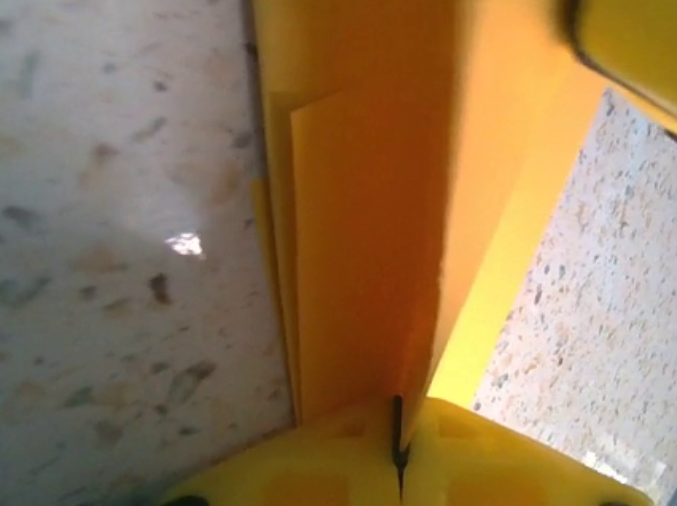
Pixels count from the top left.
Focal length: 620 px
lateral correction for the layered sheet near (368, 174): 0.4 cm left
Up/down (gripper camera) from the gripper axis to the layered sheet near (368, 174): up
